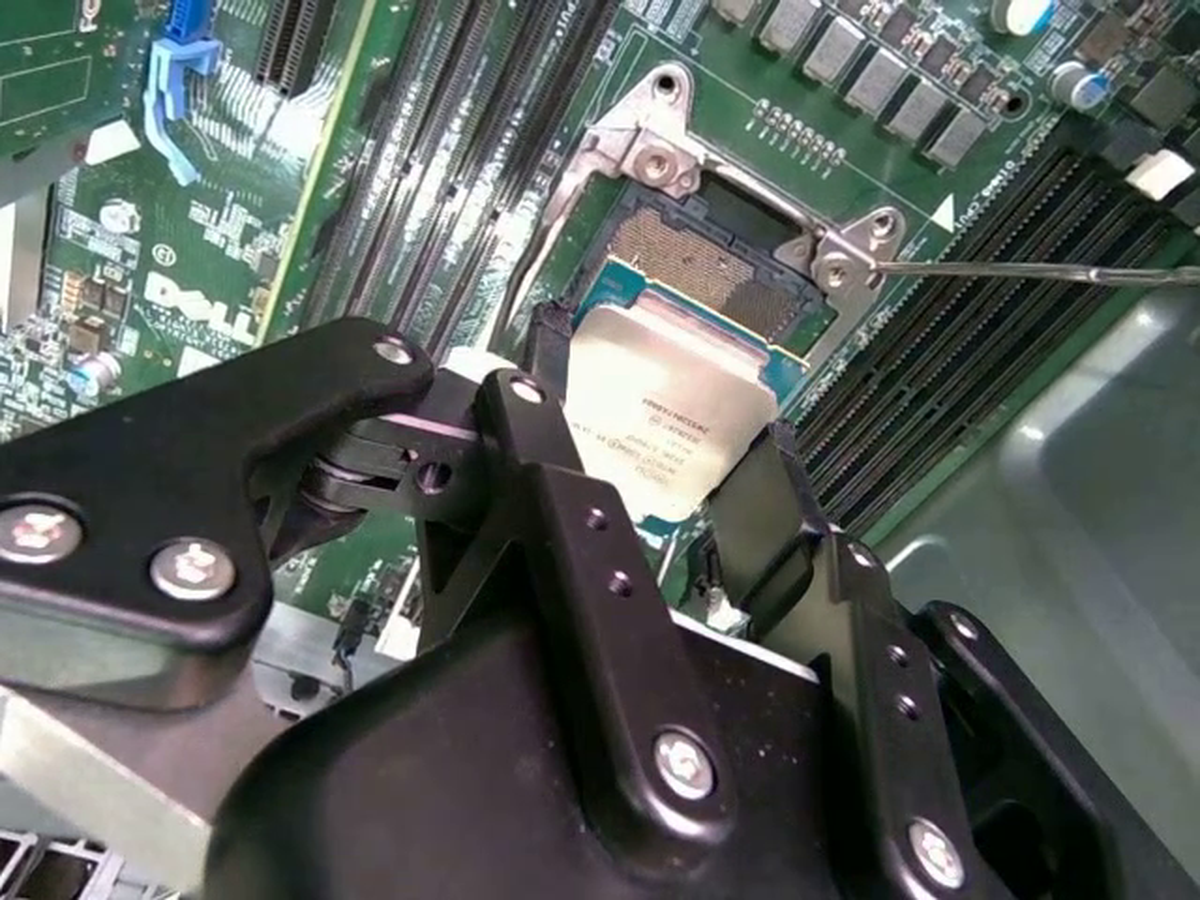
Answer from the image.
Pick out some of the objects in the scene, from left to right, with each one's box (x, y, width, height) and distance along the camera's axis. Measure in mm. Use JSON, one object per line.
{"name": "green motherboard", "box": [0, 0, 1200, 619], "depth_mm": 154}
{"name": "cylindrical capacitor", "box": [66, 352, 56, 47], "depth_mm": 181}
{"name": "cylindrical capacitor", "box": [99, 199, 42, 37], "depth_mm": 163}
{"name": "blue plastic clip", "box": [142, 38, 79, 148], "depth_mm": 139}
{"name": "black RAM slot", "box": [255, 0, 81, 98], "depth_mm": 134}
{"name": "metal CPU socket bracket", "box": [504, 62, 402, 307], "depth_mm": 147}
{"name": "black RAM slot", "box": [801, 124, 373, 408], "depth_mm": 178}
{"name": "cylindrical capacitor", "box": [1050, 62, 60, 50], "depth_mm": 138}

